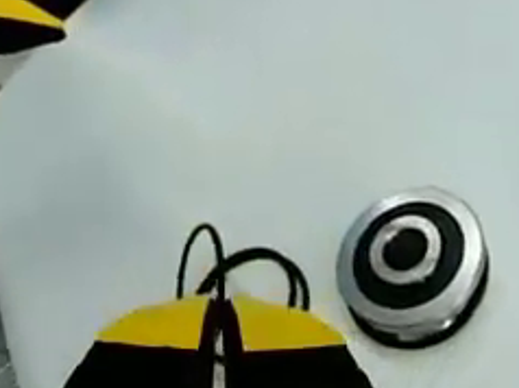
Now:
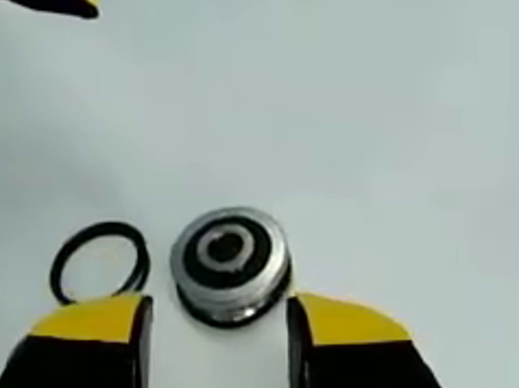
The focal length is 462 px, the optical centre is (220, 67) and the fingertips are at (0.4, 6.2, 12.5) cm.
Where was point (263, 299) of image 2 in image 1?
[463, 305]
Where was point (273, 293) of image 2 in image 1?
[474, 294]
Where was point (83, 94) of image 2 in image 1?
[168, 106]
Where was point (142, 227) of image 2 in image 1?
[280, 247]
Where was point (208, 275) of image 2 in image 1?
[389, 290]
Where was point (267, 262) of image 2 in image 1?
[462, 258]
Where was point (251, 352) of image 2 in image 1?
[456, 368]
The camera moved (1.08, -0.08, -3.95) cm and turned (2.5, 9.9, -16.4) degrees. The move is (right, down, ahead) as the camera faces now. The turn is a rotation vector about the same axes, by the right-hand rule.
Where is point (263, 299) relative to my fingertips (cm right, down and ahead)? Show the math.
Same point in image 1: (463, 305)
Lens distortion: too large to triangulate
Depth ≈ 13.7 cm
Right of the camera ≈ 1.4 cm
Down from the camera ≈ 7.6 cm
From the fingertips = (right, down, depth) − fingertips = (1.4, 7.6, 13.7) − (0.4, 6.2, 12.5) = (1.0, 1.4, 1.2) cm
Between the fingers? maybe
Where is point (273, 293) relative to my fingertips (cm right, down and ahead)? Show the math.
Same point in image 1: (474, 294)
Lens distortion: too large to triangulate
Depth ≈ 13.9 cm
Right of the camera ≈ 1.8 cm
Down from the camera ≈ 7.4 cm
From the fingertips = (right, down, depth) − fingertips = (1.8, 7.4, 13.9) − (0.4, 6.2, 12.5) = (1.4, 1.2, 1.4) cm
Between the fingers? maybe
